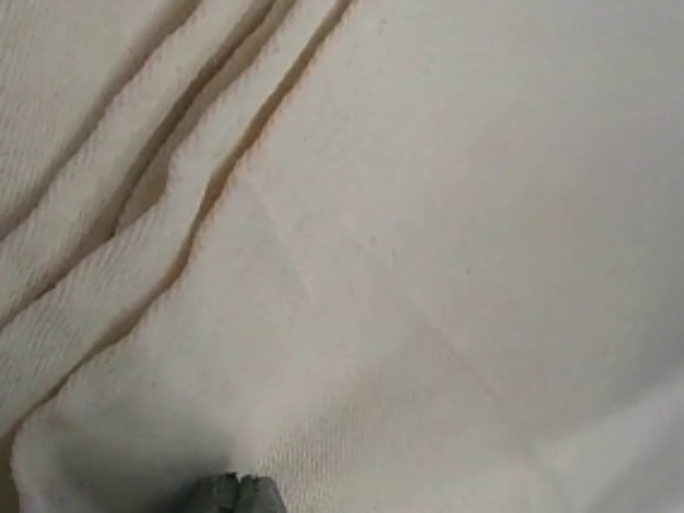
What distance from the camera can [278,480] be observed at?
0.155m

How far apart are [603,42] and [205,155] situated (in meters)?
0.102

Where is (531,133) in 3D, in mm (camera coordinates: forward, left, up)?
(185, -36, 23)

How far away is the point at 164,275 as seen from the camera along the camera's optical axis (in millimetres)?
124

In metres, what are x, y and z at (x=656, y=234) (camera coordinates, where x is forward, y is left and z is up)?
(0.232, -0.076, 0.005)

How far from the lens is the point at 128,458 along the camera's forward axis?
5.02 inches

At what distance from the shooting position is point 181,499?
0.454 feet

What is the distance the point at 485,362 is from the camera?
0.637 feet

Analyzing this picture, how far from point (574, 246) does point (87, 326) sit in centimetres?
12.4

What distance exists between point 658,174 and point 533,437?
6.8cm

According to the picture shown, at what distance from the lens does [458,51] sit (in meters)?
0.162

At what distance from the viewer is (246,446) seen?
0.146m

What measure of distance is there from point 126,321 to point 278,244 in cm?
2.9

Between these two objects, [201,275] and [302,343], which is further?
[302,343]

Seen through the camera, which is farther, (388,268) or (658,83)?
(658,83)

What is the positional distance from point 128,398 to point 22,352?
0.018 metres

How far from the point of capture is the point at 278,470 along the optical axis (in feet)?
0.507

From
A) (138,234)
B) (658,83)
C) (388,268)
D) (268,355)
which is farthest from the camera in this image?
(658,83)

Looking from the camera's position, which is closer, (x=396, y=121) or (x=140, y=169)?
(x=140, y=169)

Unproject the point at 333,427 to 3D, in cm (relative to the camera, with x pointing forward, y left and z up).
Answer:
(16.3, 0.2, -3.0)

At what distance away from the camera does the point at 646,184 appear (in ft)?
0.730

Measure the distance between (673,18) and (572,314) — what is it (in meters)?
0.067

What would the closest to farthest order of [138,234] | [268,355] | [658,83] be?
[138,234] → [268,355] → [658,83]
